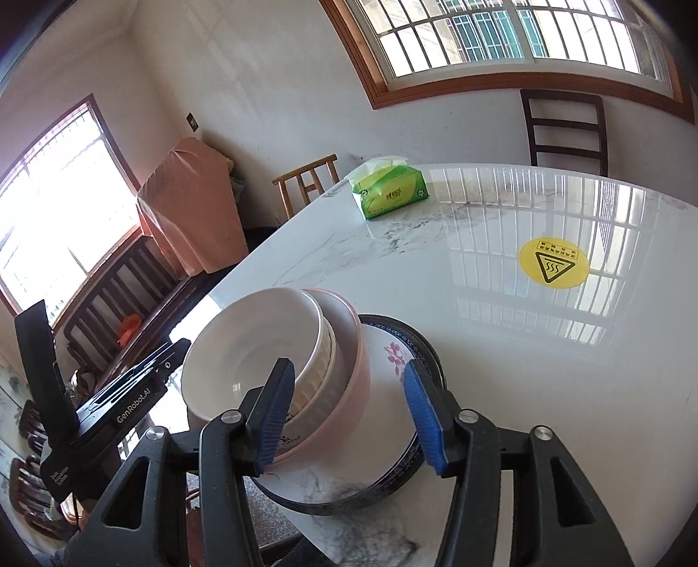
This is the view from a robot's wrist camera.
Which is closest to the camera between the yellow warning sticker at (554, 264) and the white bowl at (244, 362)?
The white bowl is nearer.
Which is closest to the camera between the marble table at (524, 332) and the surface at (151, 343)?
The marble table at (524, 332) is nearer.
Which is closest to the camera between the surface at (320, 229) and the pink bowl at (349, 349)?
The pink bowl at (349, 349) is nearer.
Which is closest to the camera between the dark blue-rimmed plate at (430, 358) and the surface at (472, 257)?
The dark blue-rimmed plate at (430, 358) is nearer.
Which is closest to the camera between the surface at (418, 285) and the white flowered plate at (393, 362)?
The white flowered plate at (393, 362) is nearer.
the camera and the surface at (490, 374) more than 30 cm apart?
No.
